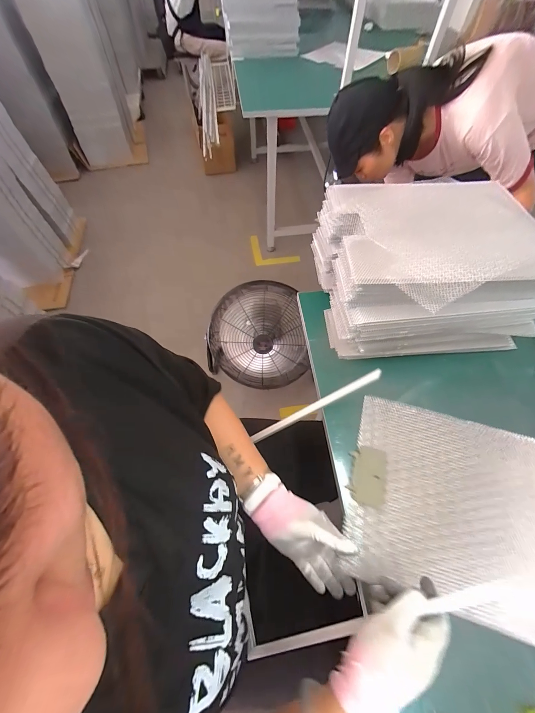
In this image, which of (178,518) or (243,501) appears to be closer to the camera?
(178,518)

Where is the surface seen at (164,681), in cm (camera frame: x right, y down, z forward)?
(-7.3, 23.1, 20.3)

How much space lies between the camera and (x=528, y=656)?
0.37m

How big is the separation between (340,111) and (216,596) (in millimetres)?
1025

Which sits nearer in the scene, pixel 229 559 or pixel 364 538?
pixel 229 559

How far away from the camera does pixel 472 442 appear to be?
0.49 m

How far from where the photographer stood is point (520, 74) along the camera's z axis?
710mm

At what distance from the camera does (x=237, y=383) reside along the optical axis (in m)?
1.21

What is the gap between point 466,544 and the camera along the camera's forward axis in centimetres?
41.8

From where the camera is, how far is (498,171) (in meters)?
0.74

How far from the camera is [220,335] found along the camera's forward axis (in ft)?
3.65

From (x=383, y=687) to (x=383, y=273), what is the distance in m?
0.47

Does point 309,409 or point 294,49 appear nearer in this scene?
point 309,409

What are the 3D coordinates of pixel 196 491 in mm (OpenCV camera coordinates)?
(-69, 132, 278)

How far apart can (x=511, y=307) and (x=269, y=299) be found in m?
0.73

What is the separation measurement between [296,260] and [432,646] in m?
1.69

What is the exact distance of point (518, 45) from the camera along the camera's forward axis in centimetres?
65.3

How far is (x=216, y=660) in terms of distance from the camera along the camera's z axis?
0.770 feet

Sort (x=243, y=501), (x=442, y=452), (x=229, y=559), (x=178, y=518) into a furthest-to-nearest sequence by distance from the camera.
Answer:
(x=442, y=452) > (x=243, y=501) > (x=229, y=559) > (x=178, y=518)

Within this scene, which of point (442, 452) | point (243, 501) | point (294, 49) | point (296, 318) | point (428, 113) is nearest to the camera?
point (243, 501)

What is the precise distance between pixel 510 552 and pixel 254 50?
6.681 feet

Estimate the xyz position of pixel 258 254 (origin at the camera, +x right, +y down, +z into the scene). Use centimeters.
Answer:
(-5.8, -63.6, 178.0)

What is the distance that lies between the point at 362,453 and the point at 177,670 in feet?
1.16
